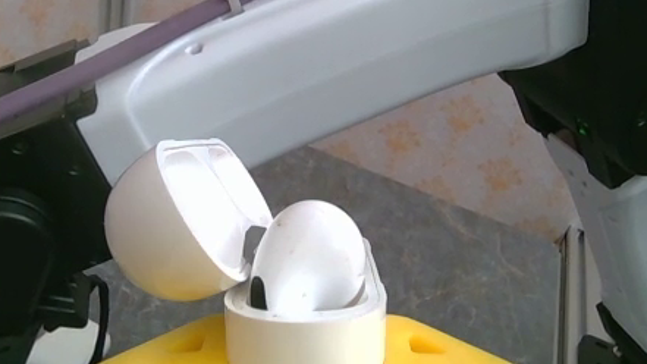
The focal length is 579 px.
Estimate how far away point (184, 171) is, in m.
0.075
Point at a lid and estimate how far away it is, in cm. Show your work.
Location: (178, 221)
Edges: (140, 157), (230, 286)
Apparent size = sqrt((230 - 140)^2 + (286 - 157)^2) = 157 px
Real size ≈ 2.0 cm
Distance from the camera = focal length * real size / apparent size = 579 * 2.0 / 157 = 7.4 cm
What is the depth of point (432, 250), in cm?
63.8
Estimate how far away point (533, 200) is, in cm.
75.0
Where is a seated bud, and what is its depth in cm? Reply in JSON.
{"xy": [310, 256], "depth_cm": 7.2}
